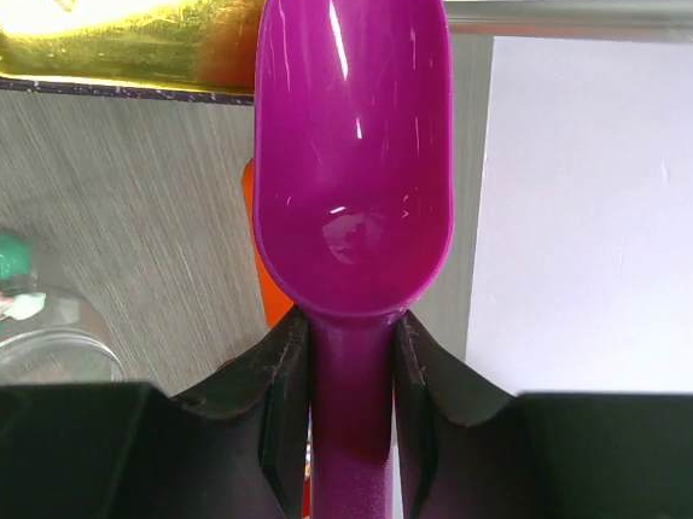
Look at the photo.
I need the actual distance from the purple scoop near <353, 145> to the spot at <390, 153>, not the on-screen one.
0.01 m.
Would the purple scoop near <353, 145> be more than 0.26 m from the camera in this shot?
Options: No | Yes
No
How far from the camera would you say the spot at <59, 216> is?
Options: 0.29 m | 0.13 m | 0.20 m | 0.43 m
0.29 m
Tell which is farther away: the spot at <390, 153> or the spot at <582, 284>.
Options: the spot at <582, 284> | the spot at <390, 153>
the spot at <582, 284>
